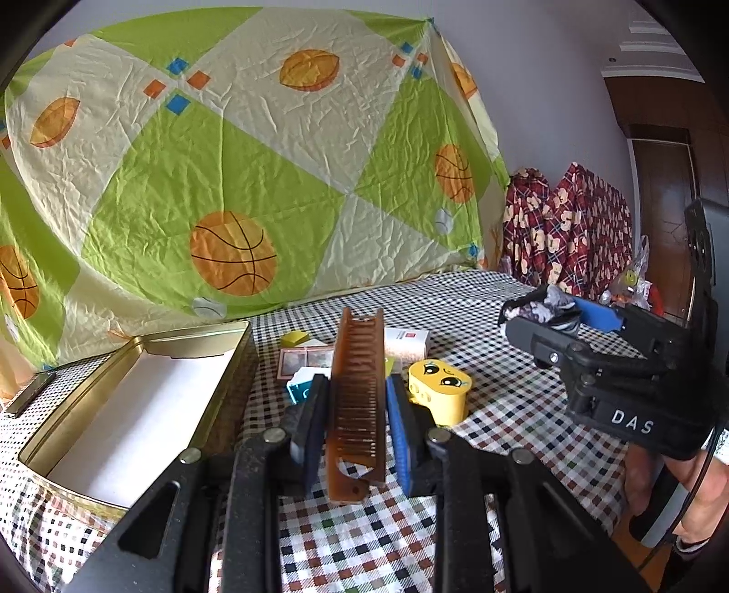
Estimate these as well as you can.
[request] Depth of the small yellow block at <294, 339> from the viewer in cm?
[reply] 34.6
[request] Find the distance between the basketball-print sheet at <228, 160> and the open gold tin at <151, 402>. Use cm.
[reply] 39.9
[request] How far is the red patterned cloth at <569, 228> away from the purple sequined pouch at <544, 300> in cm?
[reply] 81.1
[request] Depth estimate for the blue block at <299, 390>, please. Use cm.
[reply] 20.8
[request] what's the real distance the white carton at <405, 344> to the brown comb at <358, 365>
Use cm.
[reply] 18.9
